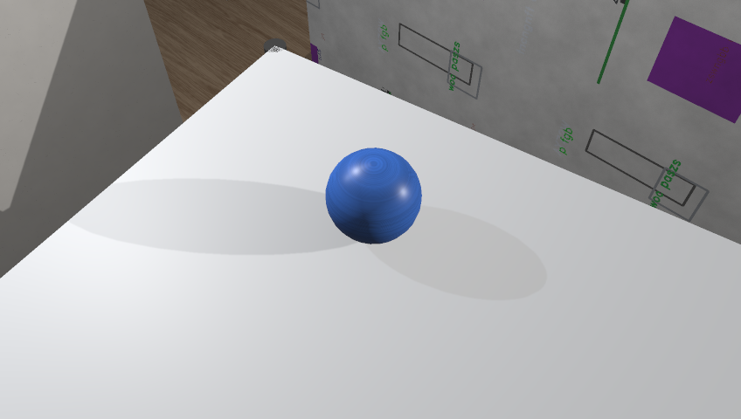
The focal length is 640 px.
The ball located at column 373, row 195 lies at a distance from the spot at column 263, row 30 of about 239.3 centimetres.
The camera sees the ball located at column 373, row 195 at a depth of 24.5 centimetres.
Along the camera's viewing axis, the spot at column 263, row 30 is 249.6 centimetres out.
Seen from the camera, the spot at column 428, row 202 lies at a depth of 28.8 centimetres.
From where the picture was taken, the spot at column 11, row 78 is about 101.9 centimetres away.
